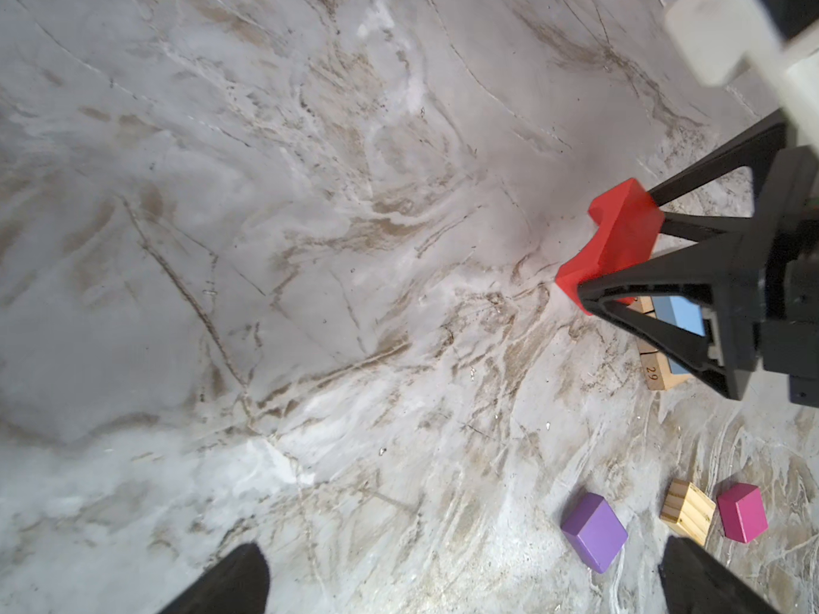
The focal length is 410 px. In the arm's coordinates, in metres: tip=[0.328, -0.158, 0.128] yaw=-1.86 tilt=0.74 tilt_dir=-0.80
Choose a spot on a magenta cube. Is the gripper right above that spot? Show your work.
Magenta cube: at (741, 503)
Where the gripper would land: (367, 482)
Gap right in the picture ~ 0.270 m
Gap up in the picture ~ -0.029 m
Picture right, in the arm's axes = (cos(yaw), sin(yaw)) = (cos(-1.86), sin(-1.86)) = (-0.285, -0.958)
Picture up, in the arm's axes = (-sin(yaw), cos(yaw)) = (0.958, -0.285)
Move = gap right * picture right + gap up * picture up = 0.270 * (-0.285, -0.958) + (-0.029) * (0.958, -0.285) = (-0.105, -0.250) m
Target = tip + move = (0.328, -0.158) + (-0.105, -0.250) = (0.223, -0.408) m
Length of the move = sqrt((-0.105)**2 + (-0.250)**2) = 0.271 m
Lined up (within 0.02 m)? 0.271 >= 0.02, so no
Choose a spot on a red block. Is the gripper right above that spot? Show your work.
Red block: at (626, 215)
Where the gripper would land: (367, 482)
Gap right in the picture ~ 0.114 m
Gap up in the picture ~ 0.127 m
Picture right, in the arm's axes = (cos(yaw), sin(yaw)) = (cos(-1.86), sin(-1.86)) = (-0.285, -0.958)
Picture up, in the arm's axes = (-sin(yaw), cos(yaw)) = (0.958, -0.285)
Move = gap right * picture right + gap up * picture up = 0.114 * (-0.285, -0.958) + 0.127 * (0.958, -0.285) = (0.089, -0.145) m
Target = tip + move = (0.328, -0.158) + (0.089, -0.145) = (0.417, -0.303) m
Length of the move = sqrt(0.089**2 + (-0.145)**2) = 0.170 m
Lined up (within 0.02 m)? 0.170 >= 0.02, so no
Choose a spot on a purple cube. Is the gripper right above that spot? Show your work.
Purple cube: at (594, 532)
Where the gripper would land: (367, 482)
Gap right in the picture ~ 0.131 m
Gap up in the picture ~ -0.033 m
Picture right, in the arm's axes = (cos(yaw), sin(yaw)) = (cos(-1.86), sin(-1.86)) = (-0.285, -0.958)
Picture up, in the arm's axes = (-sin(yaw), cos(yaw)) = (0.958, -0.285)
Move = gap right * picture right + gap up * picture up = 0.131 * (-0.285, -0.958) + (-0.033) * (0.958, -0.285) = (-0.069, -0.116) m
Target = tip + move = (0.328, -0.158) + (-0.069, -0.116) = (0.259, -0.274) m
Length of the move = sqrt((-0.069)**2 + (-0.116)**2) = 0.135 m
Lined up (within 0.02 m)? 0.135 >= 0.02, so no
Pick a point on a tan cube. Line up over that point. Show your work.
Tan cube: at (690, 510)
Where the gripper would land: (367, 482)
Gap right in the picture ~ 0.214 m
Gap up in the picture ~ -0.029 m
Picture right, in the arm's axes = (cos(yaw), sin(yaw)) = (cos(-1.86), sin(-1.86)) = (-0.285, -0.958)
Picture up, in the arm's axes = (-sin(yaw), cos(yaw)) = (0.958, -0.285)
Move = gap right * picture right + gap up * picture up = 0.214 * (-0.285, -0.958) + (-0.029) * (0.958, -0.285) = (-0.089, -0.197) m
Target = tip + move = (0.328, -0.158) + (-0.089, -0.197) = (0.239, -0.355) m
Length of the move = sqrt((-0.089)**2 + (-0.197)**2) = 0.216 m
Lined up to begin with (within 0.02 m)? 0.216 >= 0.02, so no
